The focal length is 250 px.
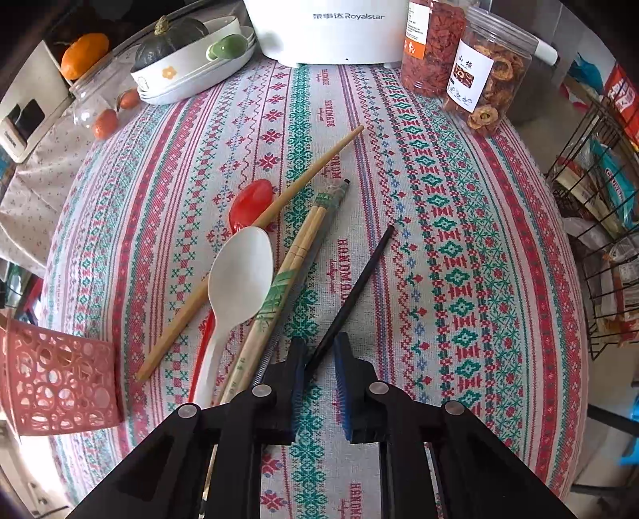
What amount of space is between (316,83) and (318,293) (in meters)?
0.21

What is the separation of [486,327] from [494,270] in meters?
0.04

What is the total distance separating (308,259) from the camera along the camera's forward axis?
13.6cm

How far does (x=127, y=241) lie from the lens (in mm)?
156

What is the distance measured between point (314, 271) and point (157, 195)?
15.5 cm

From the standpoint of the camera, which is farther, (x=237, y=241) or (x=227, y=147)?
(x=227, y=147)

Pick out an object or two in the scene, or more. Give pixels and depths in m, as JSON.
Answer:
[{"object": "black chopstick", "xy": [355, 287], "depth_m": 0.131}, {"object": "tabletop", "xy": [459, 247], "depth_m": 0.134}, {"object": "spoons", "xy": [239, 271], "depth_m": 0.130}]

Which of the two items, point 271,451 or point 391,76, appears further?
point 391,76

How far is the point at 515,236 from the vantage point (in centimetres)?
13.1

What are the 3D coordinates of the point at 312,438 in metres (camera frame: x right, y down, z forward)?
(-0.005, 0.084, 0.112)

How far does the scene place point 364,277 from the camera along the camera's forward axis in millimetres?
132

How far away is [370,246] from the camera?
0.14m

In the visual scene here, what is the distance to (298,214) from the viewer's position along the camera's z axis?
15.0cm

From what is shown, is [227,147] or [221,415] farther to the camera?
[227,147]

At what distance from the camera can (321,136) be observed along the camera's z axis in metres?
0.17

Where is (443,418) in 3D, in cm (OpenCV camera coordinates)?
(3.8, 4.3, 6.1)

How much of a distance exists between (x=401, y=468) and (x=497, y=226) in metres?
0.16

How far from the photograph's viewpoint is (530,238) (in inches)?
5.07
